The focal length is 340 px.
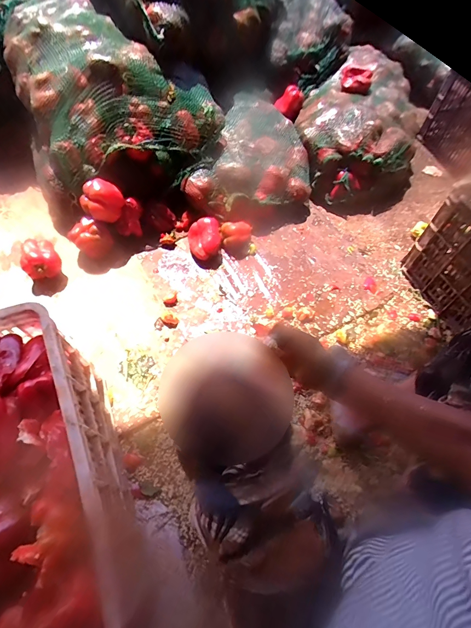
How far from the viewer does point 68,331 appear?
872 mm

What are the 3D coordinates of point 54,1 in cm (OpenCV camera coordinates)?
(-53.6, -92.5, 99.7)

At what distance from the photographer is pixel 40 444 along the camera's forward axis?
0.45 metres

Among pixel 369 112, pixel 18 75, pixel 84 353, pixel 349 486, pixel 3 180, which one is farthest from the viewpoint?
pixel 3 180

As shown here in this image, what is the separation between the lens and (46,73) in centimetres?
86.7

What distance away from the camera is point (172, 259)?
103.6 centimetres

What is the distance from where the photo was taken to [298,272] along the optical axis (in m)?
1.03

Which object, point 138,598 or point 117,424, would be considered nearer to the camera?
point 138,598

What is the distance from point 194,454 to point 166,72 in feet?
3.42

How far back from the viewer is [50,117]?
89.7cm

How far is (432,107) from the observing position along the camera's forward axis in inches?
55.10

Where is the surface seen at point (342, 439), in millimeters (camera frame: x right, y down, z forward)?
(240, 282, 754)

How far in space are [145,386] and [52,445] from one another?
14.35 inches

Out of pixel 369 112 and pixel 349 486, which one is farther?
pixel 369 112

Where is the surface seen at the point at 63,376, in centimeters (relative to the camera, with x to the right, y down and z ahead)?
(-25.5, 9.2, 49.8)

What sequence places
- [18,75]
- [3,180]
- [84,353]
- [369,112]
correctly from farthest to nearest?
[3,180] → [369,112] → [18,75] → [84,353]

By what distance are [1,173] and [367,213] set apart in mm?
1364

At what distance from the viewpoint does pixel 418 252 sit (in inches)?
39.57

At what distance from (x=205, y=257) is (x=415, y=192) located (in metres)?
0.93

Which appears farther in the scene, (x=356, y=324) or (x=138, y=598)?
(x=356, y=324)

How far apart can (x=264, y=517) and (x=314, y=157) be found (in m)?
1.15

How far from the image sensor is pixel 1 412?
0.46 m

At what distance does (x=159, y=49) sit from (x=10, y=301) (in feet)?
2.57
